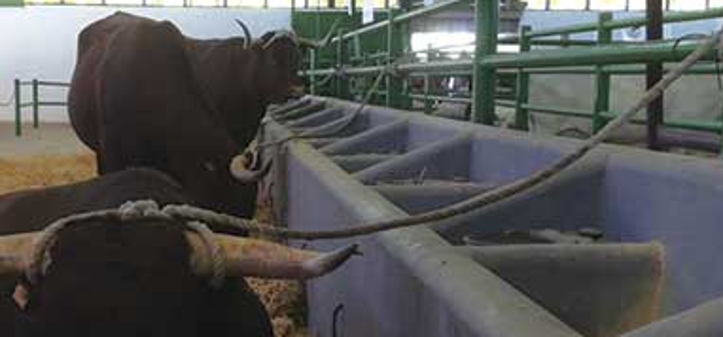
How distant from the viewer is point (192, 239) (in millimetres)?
2739

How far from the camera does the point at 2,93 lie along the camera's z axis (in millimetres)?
28222

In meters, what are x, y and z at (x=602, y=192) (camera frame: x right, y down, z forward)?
(0.78, 0.08, 3.70)

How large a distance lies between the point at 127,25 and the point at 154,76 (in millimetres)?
937

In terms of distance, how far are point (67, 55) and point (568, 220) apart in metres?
25.5

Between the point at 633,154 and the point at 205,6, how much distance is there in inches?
1004

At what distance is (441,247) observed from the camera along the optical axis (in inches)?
103

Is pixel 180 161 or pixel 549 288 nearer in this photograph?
pixel 549 288

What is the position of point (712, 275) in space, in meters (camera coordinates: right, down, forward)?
(0.86, 0.26, 2.82)

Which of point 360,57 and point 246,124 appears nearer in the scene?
point 246,124

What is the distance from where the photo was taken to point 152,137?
7.08 metres

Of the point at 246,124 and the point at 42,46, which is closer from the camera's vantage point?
the point at 246,124

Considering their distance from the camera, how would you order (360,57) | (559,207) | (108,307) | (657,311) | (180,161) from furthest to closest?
1. (360,57)
2. (180,161)
3. (559,207)
4. (657,311)
5. (108,307)

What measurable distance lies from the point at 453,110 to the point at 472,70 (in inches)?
156

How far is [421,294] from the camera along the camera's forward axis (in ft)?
8.10

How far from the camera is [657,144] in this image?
14.9 feet

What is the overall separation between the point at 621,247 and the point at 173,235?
1.19 m

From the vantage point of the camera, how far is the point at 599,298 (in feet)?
9.68

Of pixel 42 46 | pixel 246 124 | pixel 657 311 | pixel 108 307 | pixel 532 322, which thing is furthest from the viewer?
pixel 42 46

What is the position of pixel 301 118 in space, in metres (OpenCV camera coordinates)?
(-0.59, -0.49, 10.89)

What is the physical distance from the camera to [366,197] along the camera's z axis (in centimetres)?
372

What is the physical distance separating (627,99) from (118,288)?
701cm

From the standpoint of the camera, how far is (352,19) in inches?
889
